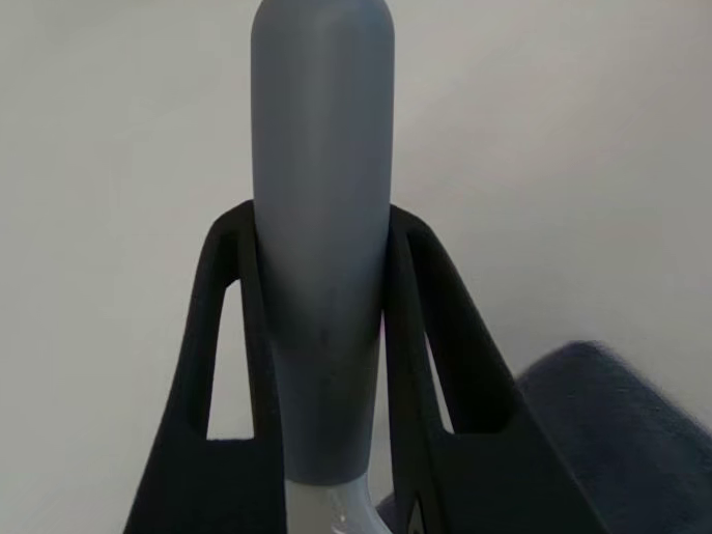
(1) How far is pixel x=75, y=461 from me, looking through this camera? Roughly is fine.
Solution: 271 millimetres
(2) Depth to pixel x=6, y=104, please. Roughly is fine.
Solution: 267 millimetres
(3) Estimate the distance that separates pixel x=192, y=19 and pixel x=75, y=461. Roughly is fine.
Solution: 189 millimetres
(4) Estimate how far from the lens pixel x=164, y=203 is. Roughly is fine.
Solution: 262 millimetres
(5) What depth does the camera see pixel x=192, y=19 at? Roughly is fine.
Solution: 258 millimetres
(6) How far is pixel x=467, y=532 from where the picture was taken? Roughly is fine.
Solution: 68 millimetres
